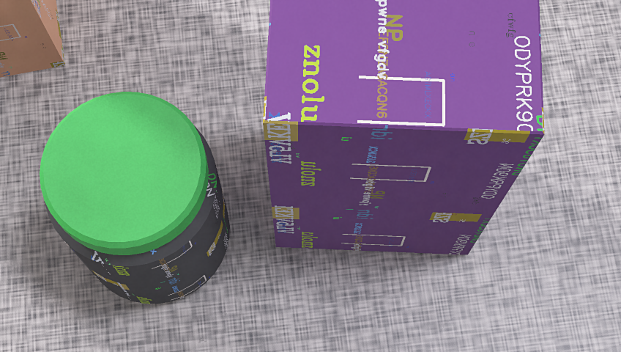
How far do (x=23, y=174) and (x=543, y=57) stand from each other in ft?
0.93

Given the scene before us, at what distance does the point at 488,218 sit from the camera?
0.43m

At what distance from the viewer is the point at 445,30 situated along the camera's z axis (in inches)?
13.76

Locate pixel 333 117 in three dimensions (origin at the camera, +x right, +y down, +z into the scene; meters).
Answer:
(0.008, -0.020, 0.338)

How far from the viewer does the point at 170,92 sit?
0.53 m

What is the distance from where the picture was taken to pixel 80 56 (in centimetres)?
53.1

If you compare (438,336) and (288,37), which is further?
(438,336)

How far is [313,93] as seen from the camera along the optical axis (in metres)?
0.34

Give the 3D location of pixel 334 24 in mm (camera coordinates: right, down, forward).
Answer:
(8, -54, 350)

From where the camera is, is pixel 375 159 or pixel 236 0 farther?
pixel 236 0

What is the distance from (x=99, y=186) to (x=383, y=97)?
0.422 feet

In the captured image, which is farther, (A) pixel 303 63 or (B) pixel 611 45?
(B) pixel 611 45

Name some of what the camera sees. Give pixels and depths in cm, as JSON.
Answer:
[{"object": "box", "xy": [398, 119], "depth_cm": 33.8}]

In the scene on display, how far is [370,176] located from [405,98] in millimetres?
54

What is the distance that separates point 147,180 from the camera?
0.40 m

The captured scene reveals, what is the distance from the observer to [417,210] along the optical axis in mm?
428

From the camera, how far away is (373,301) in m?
0.49

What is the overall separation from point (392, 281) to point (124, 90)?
0.17m
